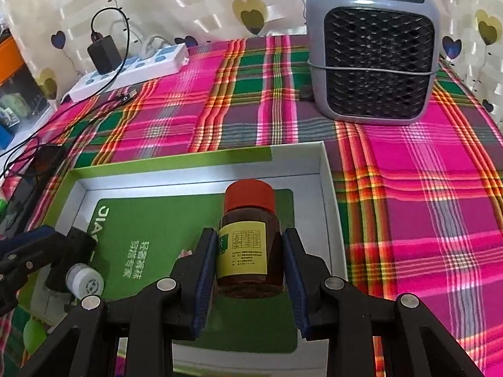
**Question:** Measure the straight-line distance from the grey fan heater at [373, 33] to the brown bottle at [249, 260].
**Answer:** Somewhere around 0.176m.

**Question:** For a 0.05m opening, is the brown bottle narrow enough? Reply YES or NO.
**Answer:** YES

**Question:** Which lies at the greater depth: the grey fan heater or the brown bottle?
**Answer:** The more distant is the grey fan heater.

